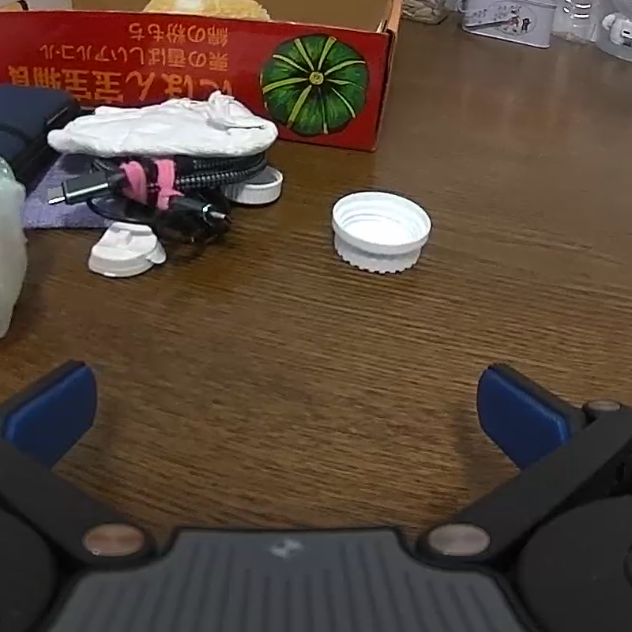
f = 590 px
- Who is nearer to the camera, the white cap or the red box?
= white cap
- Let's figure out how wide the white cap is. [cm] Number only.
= 4.0
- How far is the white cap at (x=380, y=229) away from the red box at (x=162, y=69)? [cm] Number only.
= 16.7
